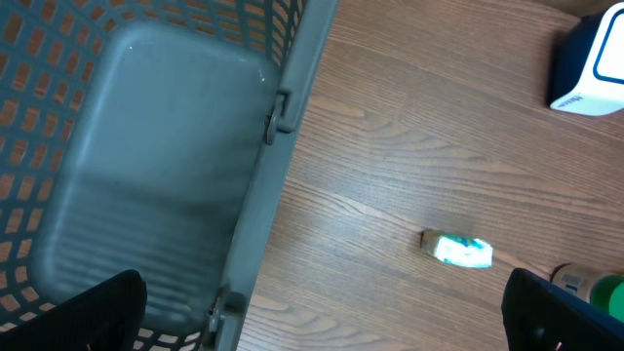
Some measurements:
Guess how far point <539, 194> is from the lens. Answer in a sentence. I'd say 18.0 inches.
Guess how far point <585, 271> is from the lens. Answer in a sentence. I'd say 16.4 inches.
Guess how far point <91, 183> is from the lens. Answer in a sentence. I'd say 15.3 inches.
